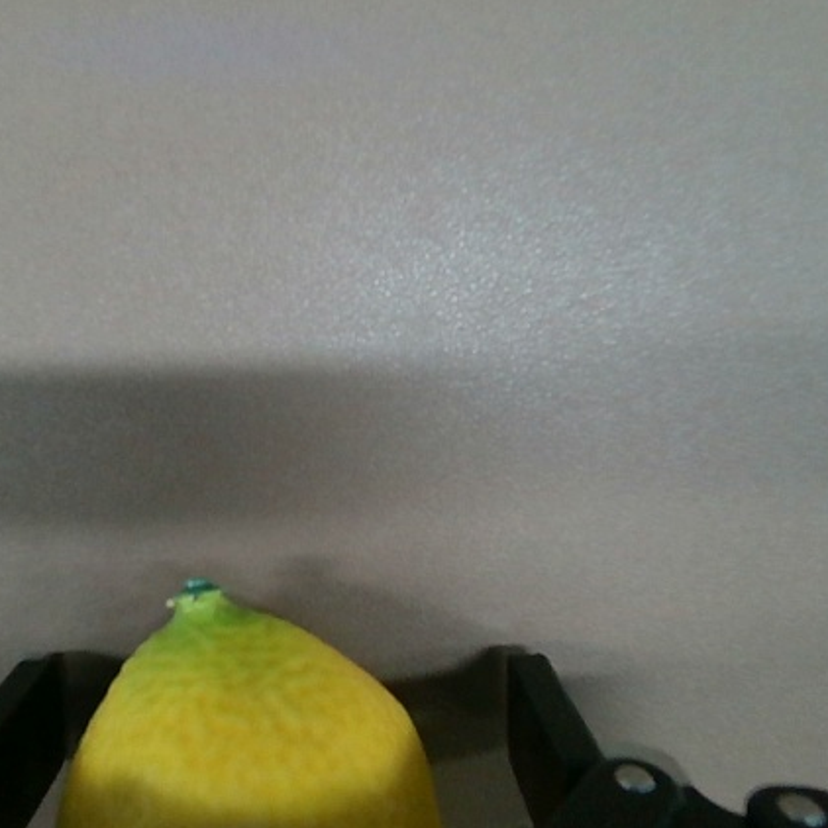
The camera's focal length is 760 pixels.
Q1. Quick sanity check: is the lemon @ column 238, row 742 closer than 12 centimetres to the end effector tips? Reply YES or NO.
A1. YES

